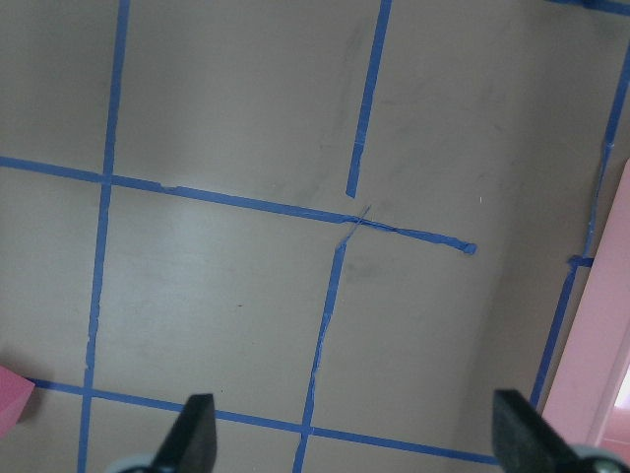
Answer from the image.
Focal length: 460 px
> Between the surface at (518,264) and the surface at (76,385), how far is it? Use centimeters. No need to be exact.
49 centimetres
> Tell me the distance between the surface at (603,305) and the surface at (306,266). Use centimeters. No need to be exact.
28 centimetres
> Find the distance between the surface at (306,266) and the camera. Use centimeters. No need to be exact.
47 centimetres
> Tell me the distance from the camera to the surface at (603,305). Use centimeters. No need to be exact.
43 centimetres
> How far back from the lens is the surface at (214,142)? Use centimeters. No need to be exact.
45 centimetres
> Camera distance of the surface at (614,157)? Use centimeters. No need to be exact.
44 centimetres
> I'd like the distance from the camera to the surface at (518,264). Use centimeters. No need to be exact.
47 centimetres
> How far away from the viewer does the surface at (538,244) sit? Use centimeters. No need to be exact.
46 centimetres
